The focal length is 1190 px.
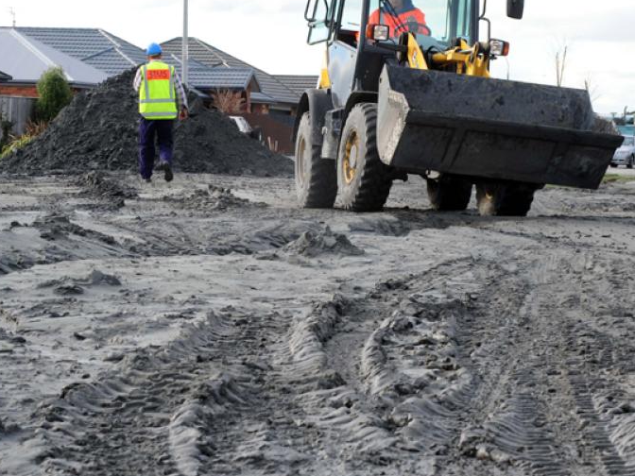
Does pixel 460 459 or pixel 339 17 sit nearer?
pixel 460 459

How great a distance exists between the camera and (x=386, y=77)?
40.6 ft

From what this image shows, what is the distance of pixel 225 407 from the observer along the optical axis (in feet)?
15.7

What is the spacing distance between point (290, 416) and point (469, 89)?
8.37m

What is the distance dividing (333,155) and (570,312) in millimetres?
7159

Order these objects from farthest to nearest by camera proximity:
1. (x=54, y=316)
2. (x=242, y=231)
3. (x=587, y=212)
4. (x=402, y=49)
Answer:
(x=587, y=212), (x=402, y=49), (x=242, y=231), (x=54, y=316)

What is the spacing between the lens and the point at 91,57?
57288 mm

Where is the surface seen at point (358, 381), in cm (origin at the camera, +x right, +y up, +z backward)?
(18, -64, -536)

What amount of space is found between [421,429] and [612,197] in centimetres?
1769

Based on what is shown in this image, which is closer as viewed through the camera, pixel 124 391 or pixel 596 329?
pixel 124 391

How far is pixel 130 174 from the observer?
70.5 feet

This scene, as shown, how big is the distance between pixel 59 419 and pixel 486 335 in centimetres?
280

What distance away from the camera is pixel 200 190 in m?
16.1

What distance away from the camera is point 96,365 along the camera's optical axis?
5463 mm

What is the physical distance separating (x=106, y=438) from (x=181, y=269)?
4514 millimetres

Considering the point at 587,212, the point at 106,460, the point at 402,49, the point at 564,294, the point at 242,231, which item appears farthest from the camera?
the point at 587,212

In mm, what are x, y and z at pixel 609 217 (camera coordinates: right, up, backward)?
(3532, 247, -14606)

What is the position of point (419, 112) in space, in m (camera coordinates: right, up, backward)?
(1.01, 1.25, -11.94)

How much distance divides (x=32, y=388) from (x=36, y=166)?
19.4 meters

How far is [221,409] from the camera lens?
4.76m

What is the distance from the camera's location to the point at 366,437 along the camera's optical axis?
4426mm

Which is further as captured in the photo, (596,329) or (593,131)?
(593,131)

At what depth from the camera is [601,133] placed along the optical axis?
12.7 meters
